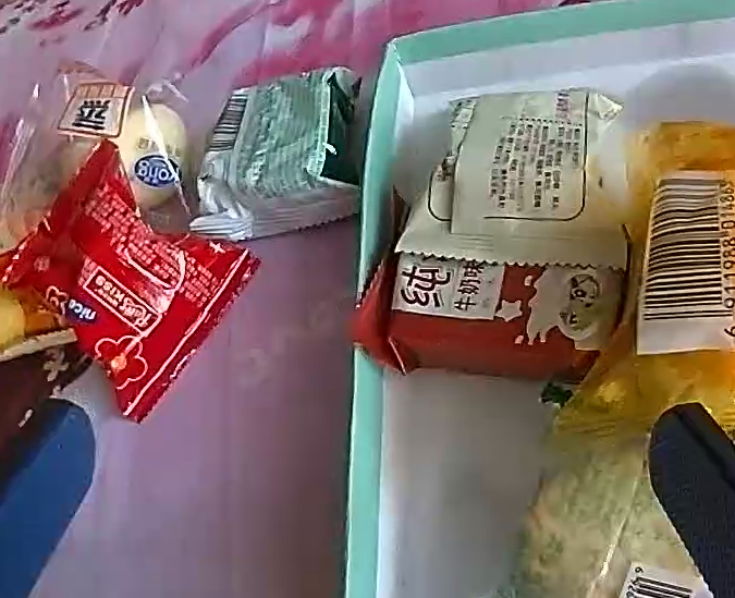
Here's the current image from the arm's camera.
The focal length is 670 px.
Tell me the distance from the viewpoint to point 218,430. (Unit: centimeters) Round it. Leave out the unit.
22
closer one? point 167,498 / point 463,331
point 463,331
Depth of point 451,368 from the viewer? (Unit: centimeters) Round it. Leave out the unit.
19
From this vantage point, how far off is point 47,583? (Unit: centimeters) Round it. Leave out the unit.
21
